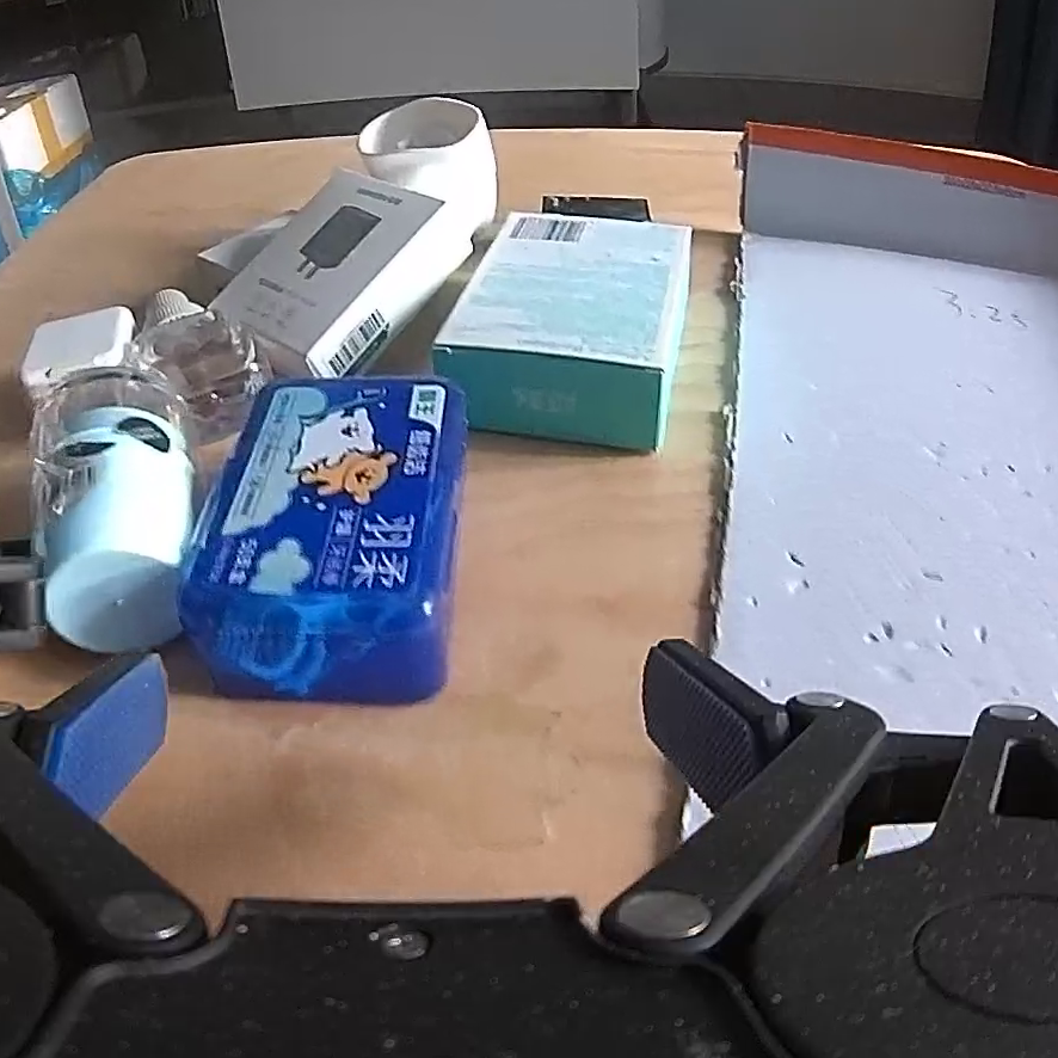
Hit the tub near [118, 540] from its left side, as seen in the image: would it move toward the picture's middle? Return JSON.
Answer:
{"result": "yes"}
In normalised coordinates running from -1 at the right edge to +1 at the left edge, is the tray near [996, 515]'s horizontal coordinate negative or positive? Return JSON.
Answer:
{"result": "negative"}
